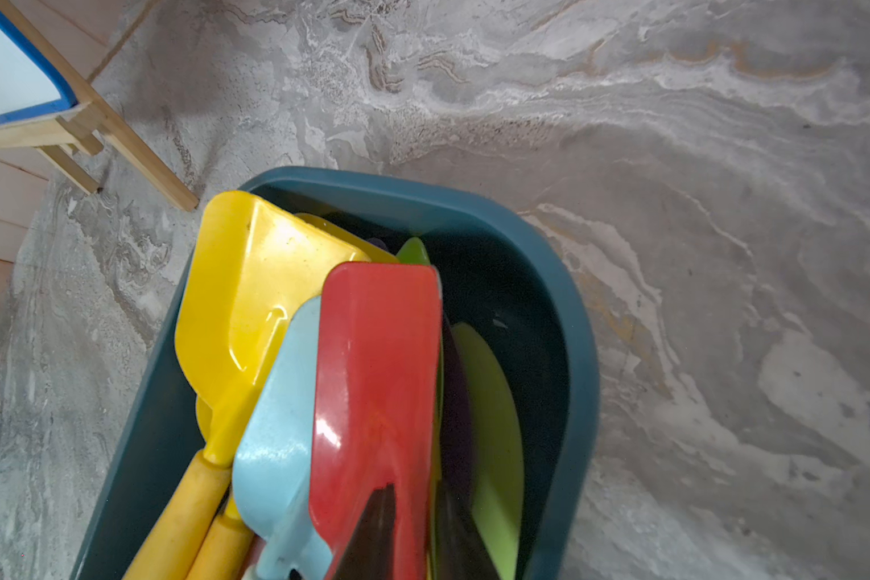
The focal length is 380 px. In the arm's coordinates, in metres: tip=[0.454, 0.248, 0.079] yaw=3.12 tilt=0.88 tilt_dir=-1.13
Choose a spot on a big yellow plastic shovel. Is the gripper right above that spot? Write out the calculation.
Big yellow plastic shovel: pixel (264, 258)
Where the gripper would land: (420, 508)
Offset right in the image ≈ -0.068 m
Offset up in the image ≈ 0.075 m
Image right, in the arm's axes = (cos(yaw), sin(yaw)) = (cos(3.12), sin(3.12)) = (-1.000, 0.022)
Image up, in the arm's axes = (-sin(yaw), cos(yaw)) = (-0.022, -1.000)
Move = offset right * image right + offset up * image up = -0.068 * (-1.000, 0.022) + 0.075 * (-0.022, -1.000) = (0.066, -0.076) m
New position = tip + move = (0.454, 0.248) + (0.066, -0.076) = (0.520, 0.172) m
Length of the move = sqrt(0.066^2 + (-0.076)^2) = 0.101 m
Lined up (within 0.02 m)? 0.101 >= 0.02, so no
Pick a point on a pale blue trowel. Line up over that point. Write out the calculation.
Pale blue trowel: pixel (271, 469)
Where the gripper would land: (420, 508)
Offset right in the image ≈ -0.064 m
Offset up in the image ≈ 0.004 m
Image right, in the arm's axes = (cos(yaw), sin(yaw)) = (cos(3.12), sin(3.12)) = (-1.000, 0.022)
Image up, in the arm's axes = (-sin(yaw), cos(yaw)) = (-0.022, -1.000)
Move = offset right * image right + offset up * image up = -0.064 * (-1.000, 0.022) + 0.004 * (-0.022, -1.000) = (0.064, -0.005) m
New position = tip + move = (0.454, 0.248) + (0.064, -0.005) = (0.518, 0.243) m
Length of the move = sqrt(0.064^2 + (-0.005)^2) = 0.064 m
Lined up already (within 0.02 m)? 0.064 >= 0.02, so no
